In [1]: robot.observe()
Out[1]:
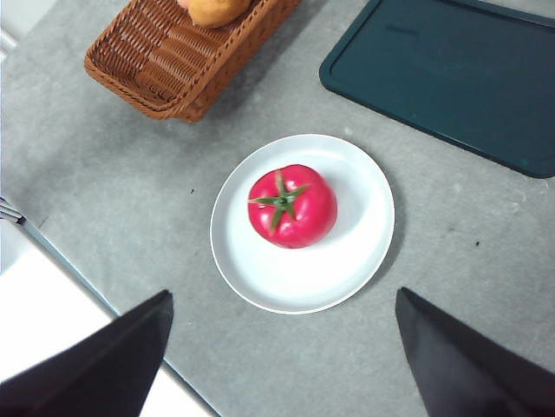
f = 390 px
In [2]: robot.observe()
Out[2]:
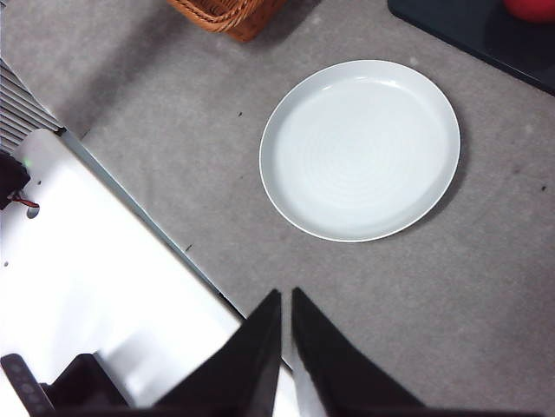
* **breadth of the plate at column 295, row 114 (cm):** 18.6
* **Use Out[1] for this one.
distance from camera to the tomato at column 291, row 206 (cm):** 34.6
